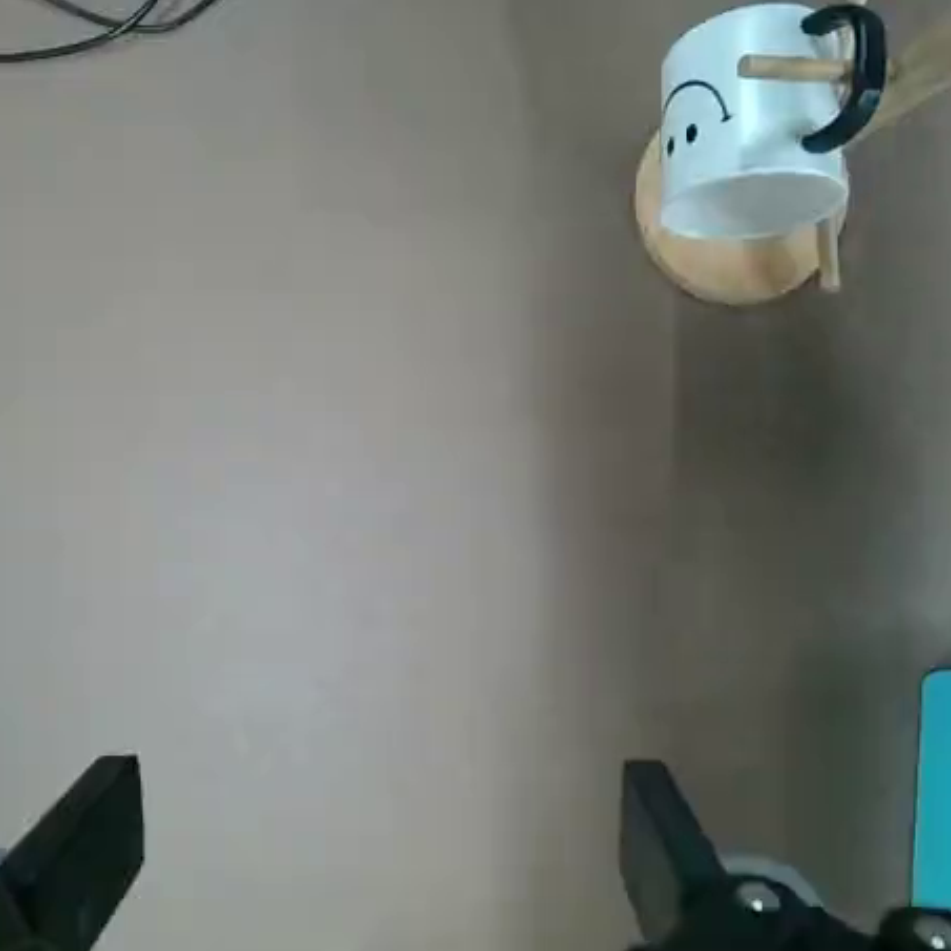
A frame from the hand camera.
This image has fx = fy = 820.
vertical error from the gripper's centerline to the white mug located at 750,148, wrist view: up by 18.9 cm
the white mug located at 750,148 lateral offset from the gripper axis: right by 15.5 cm
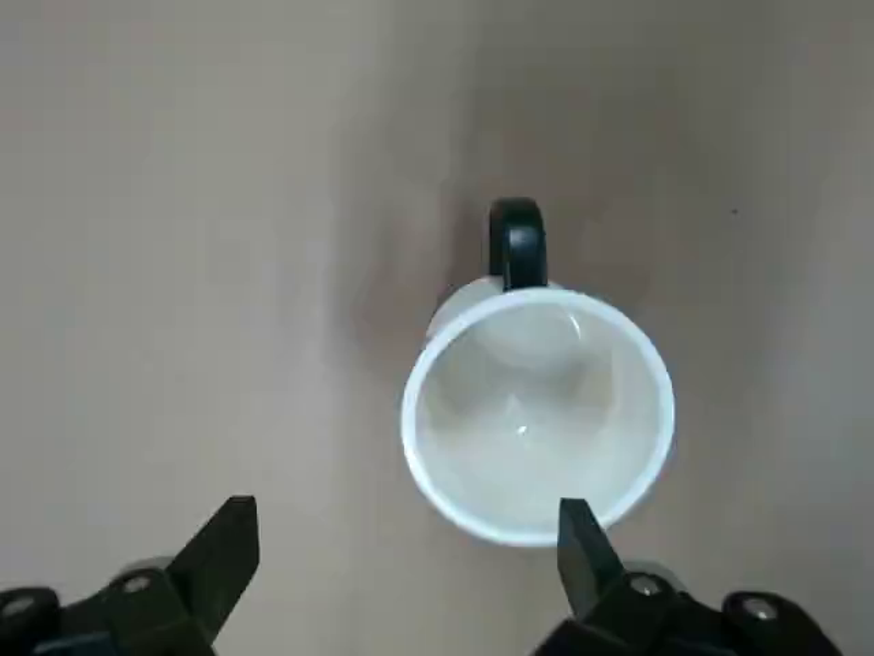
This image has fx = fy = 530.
vertical error from the gripper's centerline to the white mug located at 538,395, wrist view: up by 0.9 cm
the white mug located at 538,395 lateral offset from the gripper axis: right by 5.4 cm
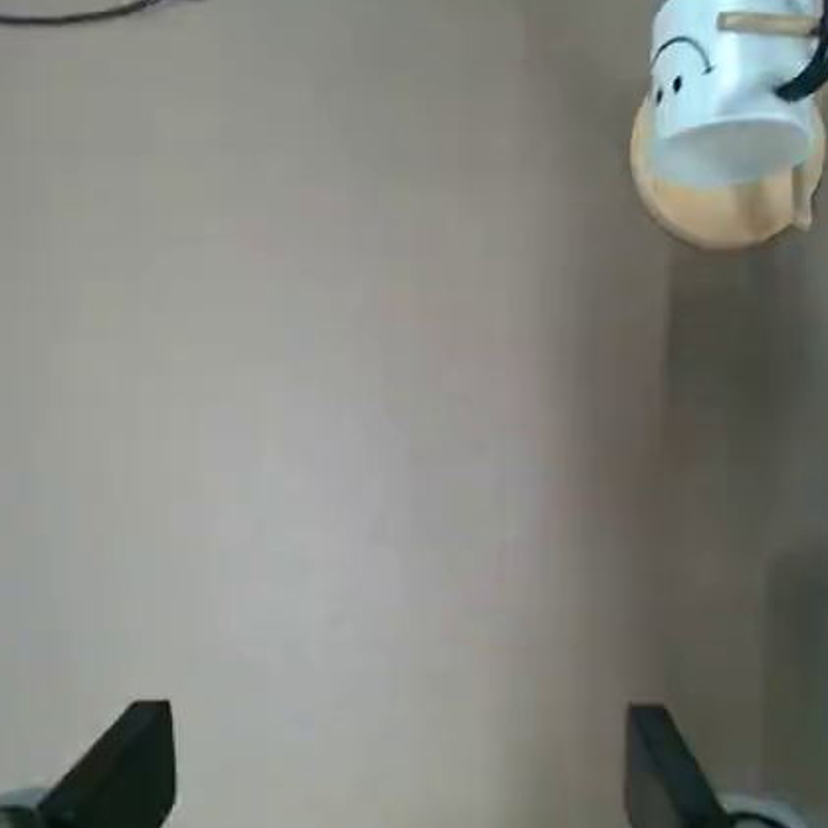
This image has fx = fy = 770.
vertical error from the gripper's centerline to the white mug located at 729,94, wrist view: up by 21.3 cm
the white mug located at 729,94 lateral offset from the gripper axis: right by 15.3 cm
